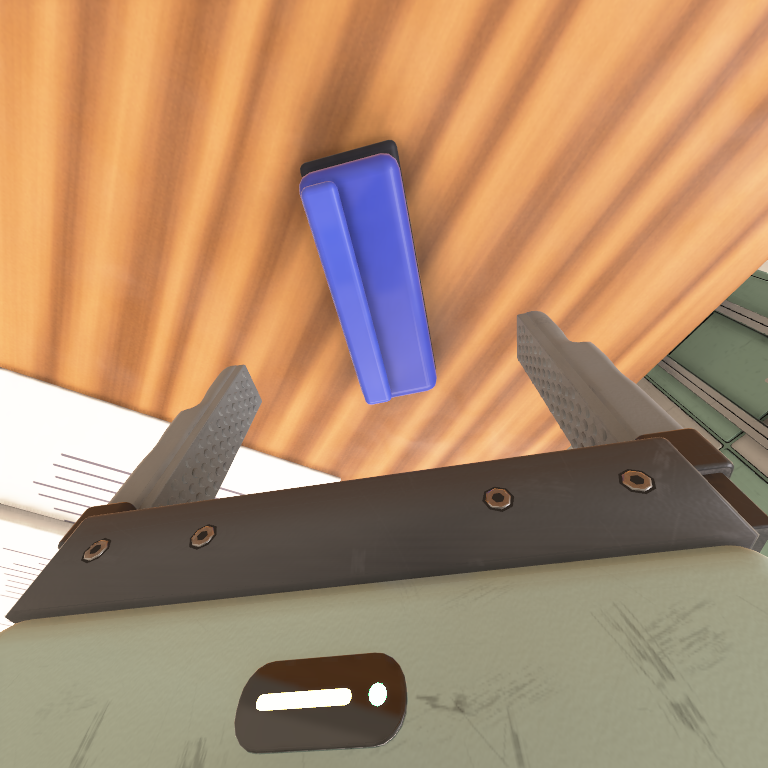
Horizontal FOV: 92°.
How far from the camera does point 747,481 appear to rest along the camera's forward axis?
1.975 feet

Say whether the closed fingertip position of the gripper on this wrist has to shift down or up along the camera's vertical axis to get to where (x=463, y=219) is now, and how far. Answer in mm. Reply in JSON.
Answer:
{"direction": "up", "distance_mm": 91}

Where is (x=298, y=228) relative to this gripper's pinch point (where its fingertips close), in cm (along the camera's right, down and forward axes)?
(-5.1, -8.7, 7.4)

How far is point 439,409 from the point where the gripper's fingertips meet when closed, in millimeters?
160

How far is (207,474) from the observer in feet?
0.38

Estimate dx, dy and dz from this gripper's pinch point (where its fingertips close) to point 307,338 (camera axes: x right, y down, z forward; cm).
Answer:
(-5.4, -2.4, 11.5)

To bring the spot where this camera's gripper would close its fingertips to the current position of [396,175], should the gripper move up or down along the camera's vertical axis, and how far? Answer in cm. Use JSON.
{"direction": "up", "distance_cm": 9.1}

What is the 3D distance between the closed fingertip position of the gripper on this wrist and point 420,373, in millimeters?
86

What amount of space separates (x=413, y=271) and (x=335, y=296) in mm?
45

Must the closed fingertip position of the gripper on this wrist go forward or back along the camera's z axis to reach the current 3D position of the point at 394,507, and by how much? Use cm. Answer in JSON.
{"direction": "back", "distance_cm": 9.2}

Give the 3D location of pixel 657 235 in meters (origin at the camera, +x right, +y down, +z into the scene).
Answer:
(0.172, -0.093, 0.230)

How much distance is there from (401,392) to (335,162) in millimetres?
139

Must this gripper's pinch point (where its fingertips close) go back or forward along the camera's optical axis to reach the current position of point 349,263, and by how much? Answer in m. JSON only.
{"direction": "forward", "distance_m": 0.037}

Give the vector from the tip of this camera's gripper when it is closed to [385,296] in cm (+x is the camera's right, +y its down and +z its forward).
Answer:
(0.2, -4.0, 5.5)

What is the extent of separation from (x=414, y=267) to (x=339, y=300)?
0.04m

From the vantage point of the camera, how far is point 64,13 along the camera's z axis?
0.572 feet

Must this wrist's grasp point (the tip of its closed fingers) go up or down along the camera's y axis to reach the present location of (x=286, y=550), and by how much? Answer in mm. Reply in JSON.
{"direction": "down", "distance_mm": 36}

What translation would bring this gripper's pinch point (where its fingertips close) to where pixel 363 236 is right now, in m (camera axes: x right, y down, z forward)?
(-0.009, -0.067, 0.037)

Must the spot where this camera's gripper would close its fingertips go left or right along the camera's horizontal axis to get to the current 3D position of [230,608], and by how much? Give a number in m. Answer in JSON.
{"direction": "left", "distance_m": 0.020}

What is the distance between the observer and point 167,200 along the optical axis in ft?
0.71
